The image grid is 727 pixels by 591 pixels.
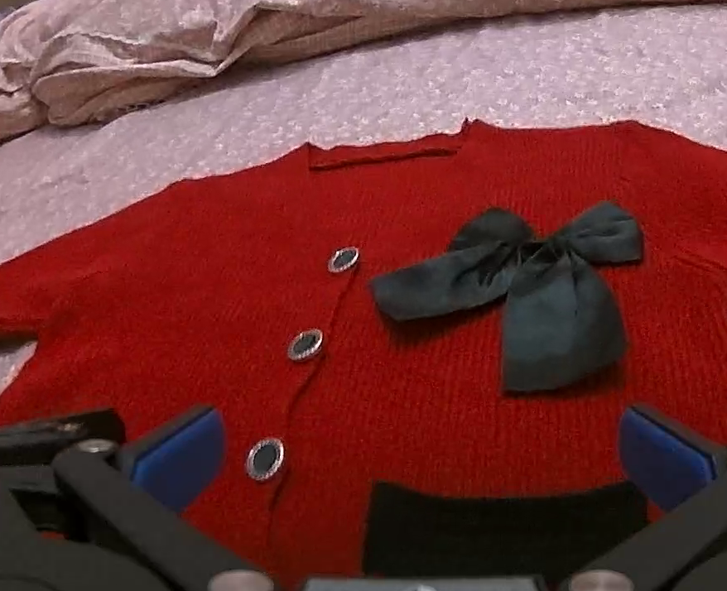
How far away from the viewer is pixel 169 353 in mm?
354

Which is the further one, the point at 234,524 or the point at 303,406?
the point at 303,406

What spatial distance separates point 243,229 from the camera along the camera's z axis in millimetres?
442

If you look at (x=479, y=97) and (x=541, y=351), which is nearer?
(x=541, y=351)

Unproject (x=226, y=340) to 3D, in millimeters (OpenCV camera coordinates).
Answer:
(-80, 26, 353)

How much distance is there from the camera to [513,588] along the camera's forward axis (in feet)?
0.186

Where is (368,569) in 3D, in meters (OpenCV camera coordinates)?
(0.000, 0.116, 0.242)

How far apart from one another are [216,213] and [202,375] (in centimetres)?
17.5

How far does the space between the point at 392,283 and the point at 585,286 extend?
0.109m

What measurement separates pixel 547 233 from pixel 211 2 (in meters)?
0.612

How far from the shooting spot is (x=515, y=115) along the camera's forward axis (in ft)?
1.685

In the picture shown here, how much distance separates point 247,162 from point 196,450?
48.3 cm

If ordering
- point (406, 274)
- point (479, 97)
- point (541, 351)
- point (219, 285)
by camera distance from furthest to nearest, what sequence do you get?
point (479, 97), point (219, 285), point (406, 274), point (541, 351)

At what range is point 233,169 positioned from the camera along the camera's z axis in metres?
0.562

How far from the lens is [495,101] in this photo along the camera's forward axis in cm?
54.4

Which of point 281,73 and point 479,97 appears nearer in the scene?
point 479,97

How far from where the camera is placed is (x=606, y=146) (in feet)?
1.323

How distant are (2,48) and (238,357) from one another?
2.807 feet

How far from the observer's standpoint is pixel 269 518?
264mm

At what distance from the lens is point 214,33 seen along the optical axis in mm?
732

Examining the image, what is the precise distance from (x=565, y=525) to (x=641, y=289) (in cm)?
13.5

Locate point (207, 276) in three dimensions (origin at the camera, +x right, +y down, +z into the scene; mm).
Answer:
(-105, -12, 406)

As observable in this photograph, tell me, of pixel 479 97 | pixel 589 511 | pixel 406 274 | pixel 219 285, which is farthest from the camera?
pixel 479 97
